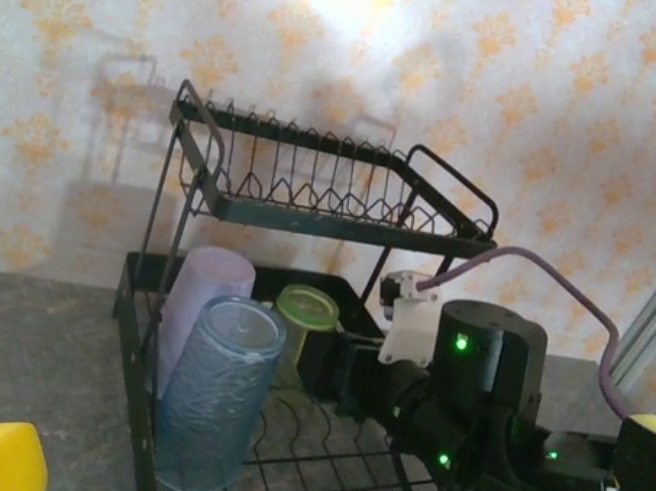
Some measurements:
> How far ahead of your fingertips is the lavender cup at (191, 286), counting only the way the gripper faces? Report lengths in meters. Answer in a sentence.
For the fingertips to be even with the lavender cup at (191, 286), the arm must advance 0.34 m.
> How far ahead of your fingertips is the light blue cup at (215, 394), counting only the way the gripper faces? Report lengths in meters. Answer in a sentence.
For the fingertips to be even with the light blue cup at (215, 394), the arm must advance 0.23 m.
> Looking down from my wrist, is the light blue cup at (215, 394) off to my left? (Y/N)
Y.
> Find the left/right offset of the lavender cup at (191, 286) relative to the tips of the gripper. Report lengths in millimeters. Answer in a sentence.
In the left-right direction, the lavender cup at (191, 286) is displaced from the claw by 118 mm left.
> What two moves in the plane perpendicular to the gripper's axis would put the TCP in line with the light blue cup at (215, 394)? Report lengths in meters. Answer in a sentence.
In gripper coordinates, pointing the fingers straight at the light blue cup at (215, 394) calls for a shift of 0.08 m left and 0.20 m down.
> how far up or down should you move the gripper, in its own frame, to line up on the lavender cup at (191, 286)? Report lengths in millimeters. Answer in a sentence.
The gripper's vertical error to the lavender cup at (191, 286), expressed in its own frame, is 171 mm down.
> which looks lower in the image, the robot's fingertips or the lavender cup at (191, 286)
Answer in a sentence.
The robot's fingertips are lower in the image.
